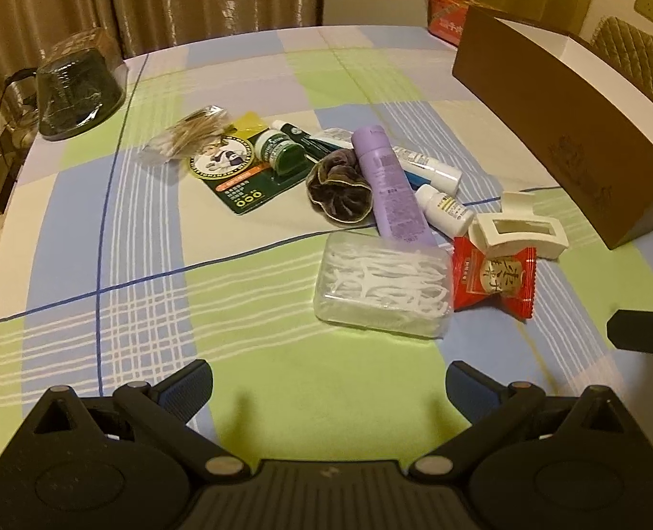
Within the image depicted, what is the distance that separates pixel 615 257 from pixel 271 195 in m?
0.332

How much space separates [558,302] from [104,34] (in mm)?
595

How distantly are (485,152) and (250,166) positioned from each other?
23.8cm

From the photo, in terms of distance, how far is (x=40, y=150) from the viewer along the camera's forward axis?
12.28 inches

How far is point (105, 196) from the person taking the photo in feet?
0.897

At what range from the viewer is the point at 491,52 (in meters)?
0.350

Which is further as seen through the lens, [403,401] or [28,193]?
[28,193]

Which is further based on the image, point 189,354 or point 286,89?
point 286,89

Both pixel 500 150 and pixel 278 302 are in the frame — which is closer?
pixel 278 302

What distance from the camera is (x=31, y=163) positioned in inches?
11.81

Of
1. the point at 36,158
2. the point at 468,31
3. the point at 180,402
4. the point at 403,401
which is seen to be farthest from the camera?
the point at 468,31

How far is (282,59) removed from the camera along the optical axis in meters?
0.428

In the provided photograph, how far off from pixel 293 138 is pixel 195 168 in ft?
0.300

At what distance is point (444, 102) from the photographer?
1.273ft

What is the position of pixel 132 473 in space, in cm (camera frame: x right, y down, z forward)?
(-3.6, 3.8, 5.1)

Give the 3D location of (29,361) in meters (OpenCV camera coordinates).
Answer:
(-0.214, 0.067, 0.184)

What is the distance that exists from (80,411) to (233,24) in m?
1.482

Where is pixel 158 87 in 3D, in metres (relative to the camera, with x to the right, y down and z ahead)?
(-0.214, -0.230, 0.382)

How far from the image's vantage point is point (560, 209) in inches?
11.73

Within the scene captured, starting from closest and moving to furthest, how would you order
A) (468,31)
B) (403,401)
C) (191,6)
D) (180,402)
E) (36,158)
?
1. (180,402)
2. (403,401)
3. (36,158)
4. (468,31)
5. (191,6)

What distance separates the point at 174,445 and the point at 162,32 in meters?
1.476

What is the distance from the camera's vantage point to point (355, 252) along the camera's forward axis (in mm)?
225

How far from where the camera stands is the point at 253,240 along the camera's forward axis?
25.3 cm
